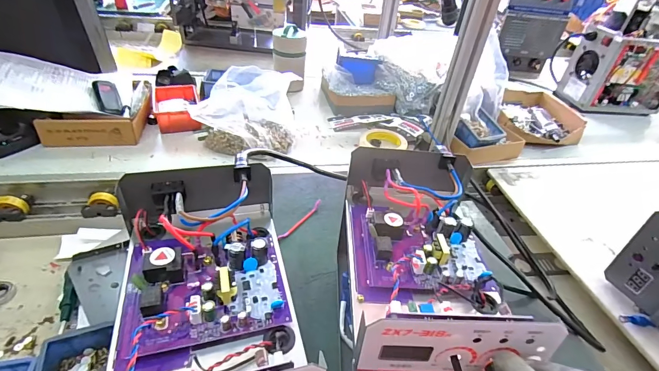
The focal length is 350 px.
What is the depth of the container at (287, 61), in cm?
100.2
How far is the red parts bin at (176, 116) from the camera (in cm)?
84.0
